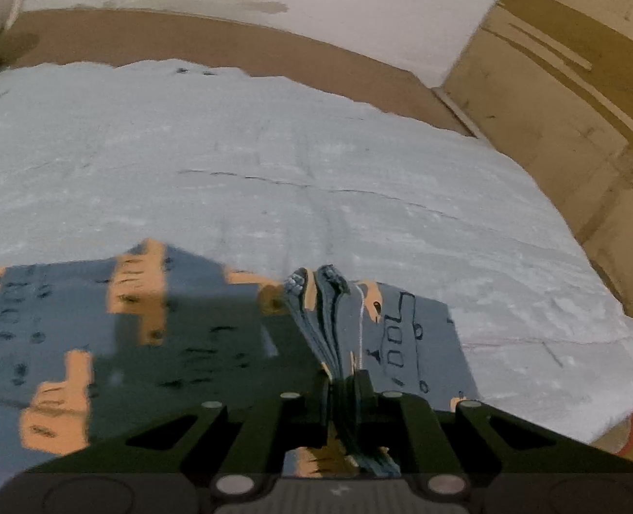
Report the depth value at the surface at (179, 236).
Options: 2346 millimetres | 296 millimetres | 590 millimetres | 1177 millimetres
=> 296 millimetres
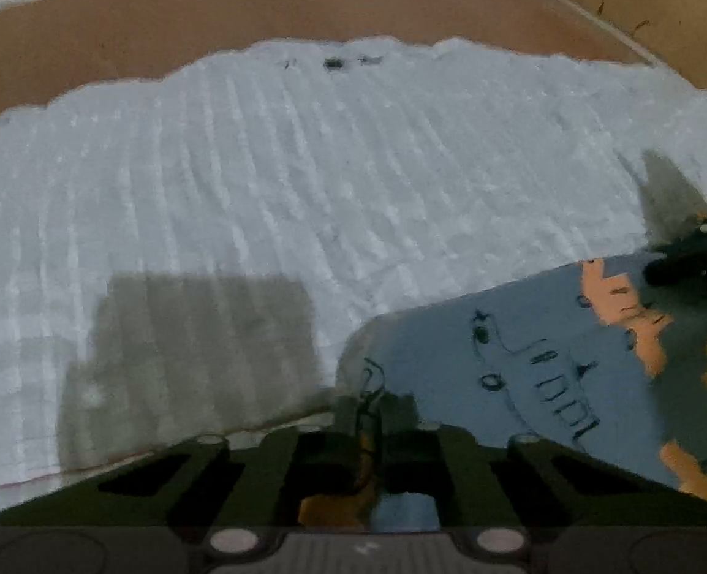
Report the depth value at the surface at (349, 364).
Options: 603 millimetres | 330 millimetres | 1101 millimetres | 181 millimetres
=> 181 millimetres
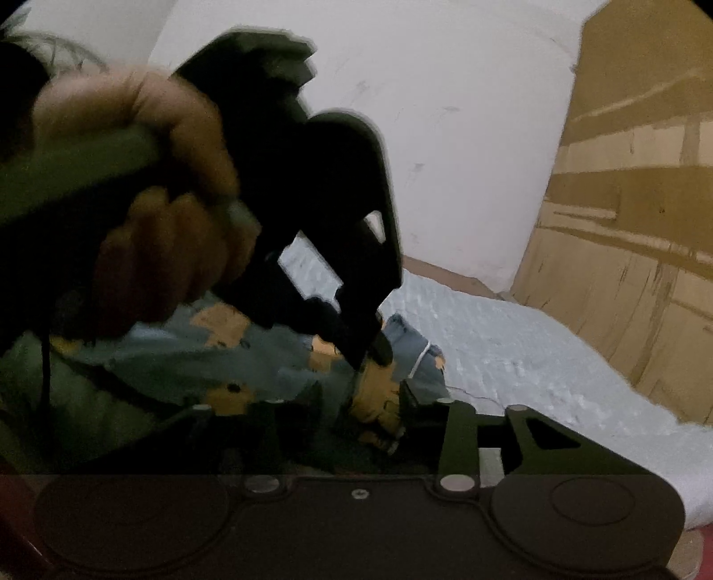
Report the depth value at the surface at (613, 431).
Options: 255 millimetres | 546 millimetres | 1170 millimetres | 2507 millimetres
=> 255 millimetres
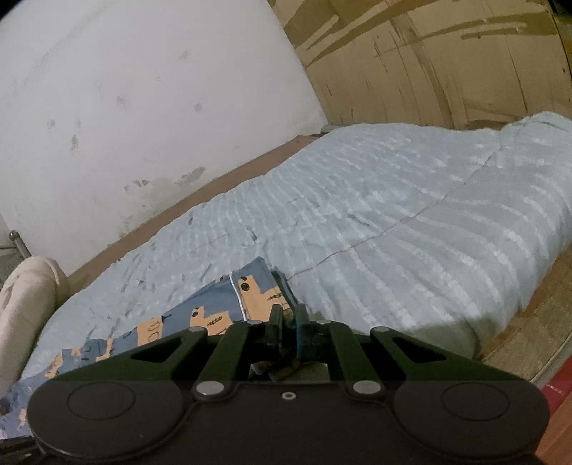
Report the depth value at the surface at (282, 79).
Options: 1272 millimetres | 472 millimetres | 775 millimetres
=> 1272 millimetres
